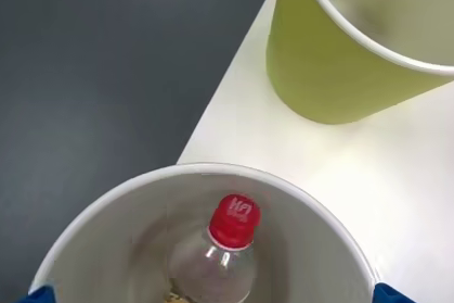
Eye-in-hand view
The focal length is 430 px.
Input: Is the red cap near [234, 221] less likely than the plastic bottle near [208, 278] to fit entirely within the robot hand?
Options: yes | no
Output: no
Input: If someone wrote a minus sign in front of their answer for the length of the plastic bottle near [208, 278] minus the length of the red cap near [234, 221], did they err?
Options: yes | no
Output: yes
